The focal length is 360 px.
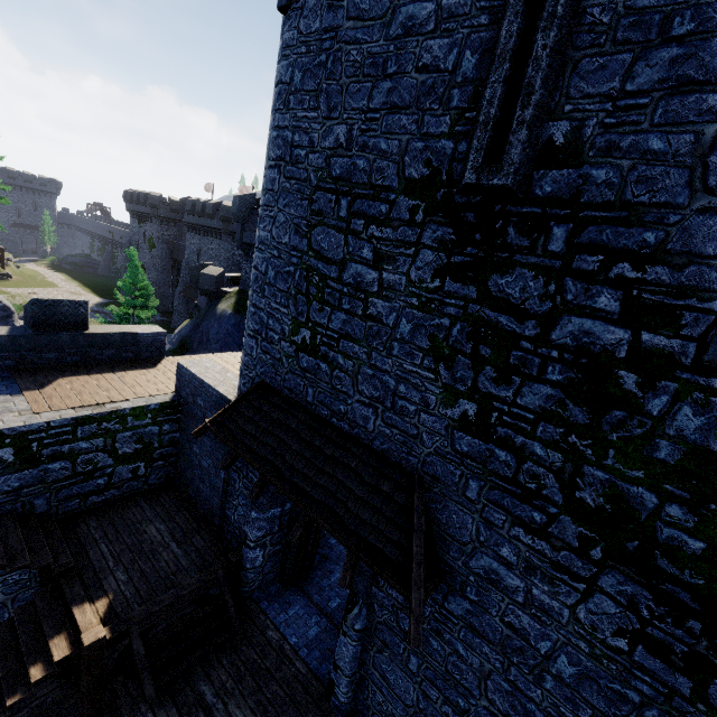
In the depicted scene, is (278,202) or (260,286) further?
(260,286)

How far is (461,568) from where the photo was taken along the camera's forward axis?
213 inches

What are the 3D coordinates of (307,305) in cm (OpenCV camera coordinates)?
(-100, -105, 705)

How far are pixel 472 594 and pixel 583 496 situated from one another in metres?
2.34

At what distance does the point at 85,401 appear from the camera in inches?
366

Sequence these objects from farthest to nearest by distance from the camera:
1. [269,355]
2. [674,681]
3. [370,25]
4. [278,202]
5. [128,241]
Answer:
[128,241] → [269,355] → [278,202] → [370,25] → [674,681]

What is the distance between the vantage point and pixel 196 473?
1039 cm

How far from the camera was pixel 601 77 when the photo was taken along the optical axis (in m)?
3.88

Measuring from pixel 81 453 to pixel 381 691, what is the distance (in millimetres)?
8611

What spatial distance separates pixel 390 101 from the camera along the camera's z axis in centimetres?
552

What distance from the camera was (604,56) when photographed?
384 centimetres

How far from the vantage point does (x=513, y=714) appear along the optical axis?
5082 millimetres

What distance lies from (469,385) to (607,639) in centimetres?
336

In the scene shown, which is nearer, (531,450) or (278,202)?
(531,450)

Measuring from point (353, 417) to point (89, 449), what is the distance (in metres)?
7.31

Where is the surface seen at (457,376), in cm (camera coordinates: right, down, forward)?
(144, 27, 520)

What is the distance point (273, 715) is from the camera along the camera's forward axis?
6.92 meters

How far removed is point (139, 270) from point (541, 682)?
3400 cm

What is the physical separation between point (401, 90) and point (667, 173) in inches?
147

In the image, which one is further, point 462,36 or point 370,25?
point 370,25

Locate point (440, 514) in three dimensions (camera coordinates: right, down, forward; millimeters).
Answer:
(1277, 2423, 5559)

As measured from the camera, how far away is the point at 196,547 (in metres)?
9.18

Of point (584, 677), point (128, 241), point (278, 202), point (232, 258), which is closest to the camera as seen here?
point (584, 677)
